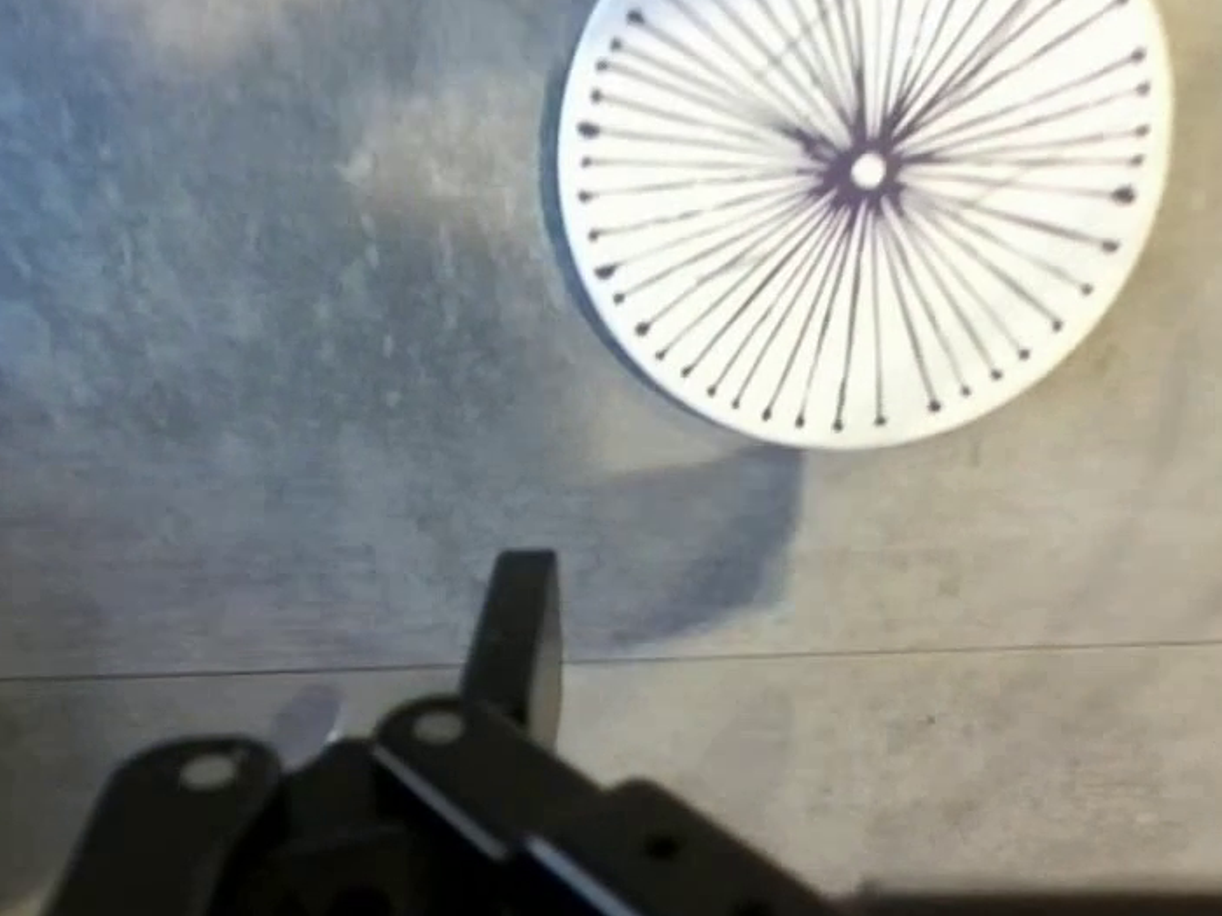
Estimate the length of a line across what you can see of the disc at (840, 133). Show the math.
True size ~ 10.4 cm
Opposite edges: (556, 120), (1167, 150)
Size in pixels = sqrt((1167 - 556)**2 + (150 - 120)**2) = 612 px
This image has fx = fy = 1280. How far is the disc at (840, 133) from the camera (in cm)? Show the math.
Distance from the camera = focal length * true size / size in pixels = 1280 * 10.4 / 612 = 21.8 cm
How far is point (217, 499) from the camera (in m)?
0.248
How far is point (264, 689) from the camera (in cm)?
26.7
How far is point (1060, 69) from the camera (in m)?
0.212
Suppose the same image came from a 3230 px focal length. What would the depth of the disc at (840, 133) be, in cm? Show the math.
Distance from the camera = focal length * true size / size in pixels = 3230 * 10.4 / 612 = 54.9 cm
